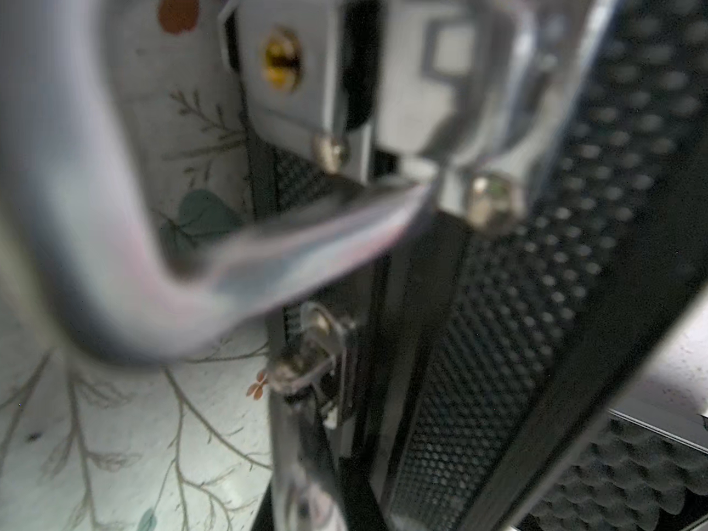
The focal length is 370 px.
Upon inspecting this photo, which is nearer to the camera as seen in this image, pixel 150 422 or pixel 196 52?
pixel 196 52

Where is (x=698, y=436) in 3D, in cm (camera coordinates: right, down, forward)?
(34.0, 15.9, 39.0)

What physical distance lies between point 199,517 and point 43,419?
0.251ft

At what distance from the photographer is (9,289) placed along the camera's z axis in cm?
5.4

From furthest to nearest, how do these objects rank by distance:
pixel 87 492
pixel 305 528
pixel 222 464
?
pixel 222 464 > pixel 87 492 > pixel 305 528

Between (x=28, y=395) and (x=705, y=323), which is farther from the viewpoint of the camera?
(x=705, y=323)

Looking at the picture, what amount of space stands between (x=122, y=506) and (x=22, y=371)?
0.052 m

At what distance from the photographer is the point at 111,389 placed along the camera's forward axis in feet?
0.249

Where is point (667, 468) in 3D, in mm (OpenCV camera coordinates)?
(339, 207, 426)

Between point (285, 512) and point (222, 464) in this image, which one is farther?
point (222, 464)

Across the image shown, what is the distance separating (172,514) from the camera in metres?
0.110

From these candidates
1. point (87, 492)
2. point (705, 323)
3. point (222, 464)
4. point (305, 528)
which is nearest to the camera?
point (305, 528)

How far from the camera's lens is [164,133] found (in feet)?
0.211

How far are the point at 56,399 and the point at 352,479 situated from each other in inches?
2.47

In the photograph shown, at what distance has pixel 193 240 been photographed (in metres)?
0.078

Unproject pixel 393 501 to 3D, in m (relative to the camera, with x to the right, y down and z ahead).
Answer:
(0.009, 0.054, 0.091)

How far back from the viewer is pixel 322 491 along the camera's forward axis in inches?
2.45

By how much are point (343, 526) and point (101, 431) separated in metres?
0.057

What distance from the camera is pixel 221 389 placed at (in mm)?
104

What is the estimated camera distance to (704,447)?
1.269ft

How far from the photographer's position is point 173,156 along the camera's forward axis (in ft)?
0.221

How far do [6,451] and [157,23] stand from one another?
7.7 centimetres
